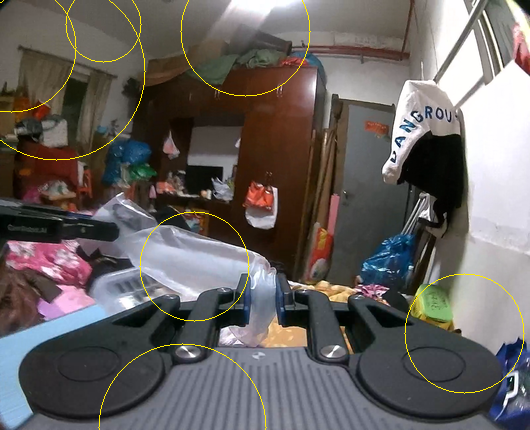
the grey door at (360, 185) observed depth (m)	2.46
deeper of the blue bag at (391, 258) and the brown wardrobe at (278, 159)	brown wardrobe
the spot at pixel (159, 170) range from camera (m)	3.05
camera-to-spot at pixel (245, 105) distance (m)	2.52
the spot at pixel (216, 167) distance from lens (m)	3.00
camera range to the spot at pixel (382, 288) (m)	1.12
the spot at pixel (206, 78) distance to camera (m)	2.62
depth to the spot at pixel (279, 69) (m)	2.33
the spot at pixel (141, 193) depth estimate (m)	2.90
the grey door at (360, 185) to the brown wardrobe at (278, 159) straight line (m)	0.92
